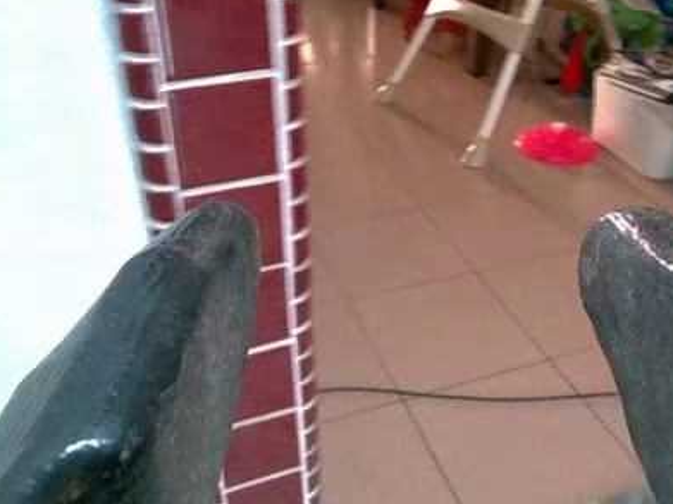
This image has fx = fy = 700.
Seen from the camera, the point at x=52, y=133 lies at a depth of 31.0 centimeters.
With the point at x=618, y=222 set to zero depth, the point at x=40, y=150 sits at 22.0 centimeters.
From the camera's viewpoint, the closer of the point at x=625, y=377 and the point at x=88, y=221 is the point at x=625, y=377.
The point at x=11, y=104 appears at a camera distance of 29.7 centimeters.
